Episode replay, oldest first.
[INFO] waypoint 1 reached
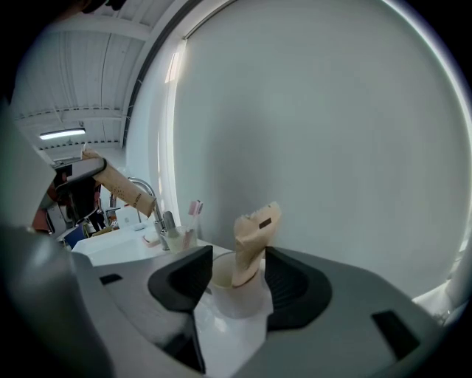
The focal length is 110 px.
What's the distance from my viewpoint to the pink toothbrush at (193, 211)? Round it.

0.24 metres

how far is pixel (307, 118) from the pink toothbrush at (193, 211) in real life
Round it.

0.39 metres

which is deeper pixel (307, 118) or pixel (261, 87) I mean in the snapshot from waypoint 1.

pixel (261, 87)

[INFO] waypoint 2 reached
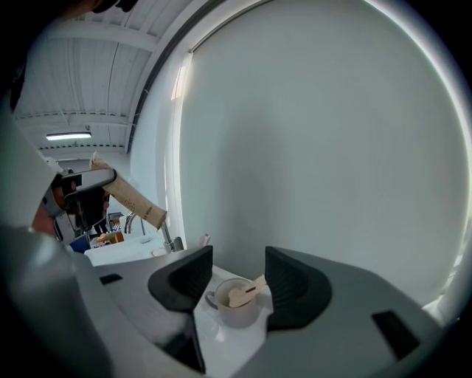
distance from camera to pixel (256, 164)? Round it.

0.39 metres

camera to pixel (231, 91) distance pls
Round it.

0.43 metres

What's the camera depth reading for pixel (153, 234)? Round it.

0.68 metres

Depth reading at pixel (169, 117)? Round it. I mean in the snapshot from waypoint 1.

0.58 metres

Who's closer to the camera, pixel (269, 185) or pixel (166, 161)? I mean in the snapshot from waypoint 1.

pixel (269, 185)

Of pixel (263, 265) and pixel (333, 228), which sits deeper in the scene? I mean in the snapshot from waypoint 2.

pixel (263, 265)

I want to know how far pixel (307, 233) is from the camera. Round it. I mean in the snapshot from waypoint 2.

0.31 metres

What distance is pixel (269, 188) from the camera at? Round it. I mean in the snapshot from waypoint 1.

0.34 metres

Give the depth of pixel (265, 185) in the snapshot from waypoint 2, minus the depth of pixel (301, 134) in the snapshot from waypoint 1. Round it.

0.11 metres

